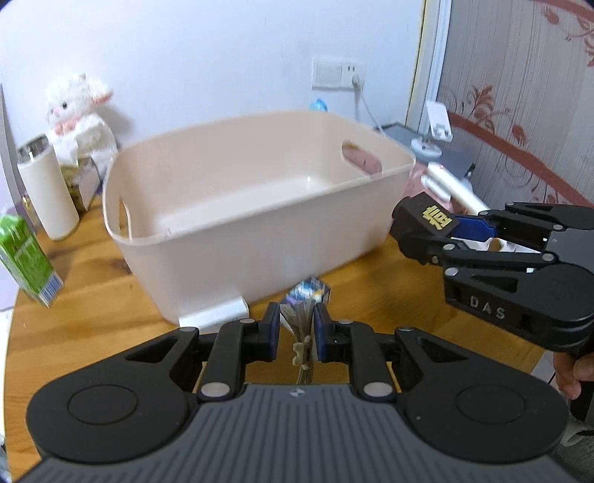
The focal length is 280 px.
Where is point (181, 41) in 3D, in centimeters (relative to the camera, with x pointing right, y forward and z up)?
(-24.7, 43.6, 42.7)

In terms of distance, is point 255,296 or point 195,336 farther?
point 255,296

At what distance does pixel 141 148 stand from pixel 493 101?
0.873 metres

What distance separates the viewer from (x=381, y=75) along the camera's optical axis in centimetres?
70.5

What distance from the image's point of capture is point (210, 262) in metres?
0.184

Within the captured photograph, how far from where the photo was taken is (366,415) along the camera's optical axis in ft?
0.164

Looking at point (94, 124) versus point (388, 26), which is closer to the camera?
point (94, 124)

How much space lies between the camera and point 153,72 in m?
0.453

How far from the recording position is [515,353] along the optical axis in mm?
219

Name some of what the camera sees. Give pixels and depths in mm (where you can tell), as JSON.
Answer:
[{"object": "round wooden table", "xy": [92, 297], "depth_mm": 244}, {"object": "white tumbler", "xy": [48, 193]}, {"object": "white plush toy", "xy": [80, 111], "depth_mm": 345}, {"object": "colourful packet", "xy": [310, 290], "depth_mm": 248}, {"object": "green carton", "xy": [27, 256]}, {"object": "small white block", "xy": [215, 316], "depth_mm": 214}]

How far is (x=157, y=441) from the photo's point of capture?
0.038 metres

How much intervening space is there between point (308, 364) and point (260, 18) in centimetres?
67.1

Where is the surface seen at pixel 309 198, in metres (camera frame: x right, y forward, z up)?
(0.008, 0.191, 0.030)

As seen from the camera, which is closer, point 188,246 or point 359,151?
point 188,246

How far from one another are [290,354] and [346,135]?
0.915ft

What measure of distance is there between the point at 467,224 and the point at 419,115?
33.70 inches

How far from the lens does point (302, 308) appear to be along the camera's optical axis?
5.42 inches

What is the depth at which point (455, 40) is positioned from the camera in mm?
589
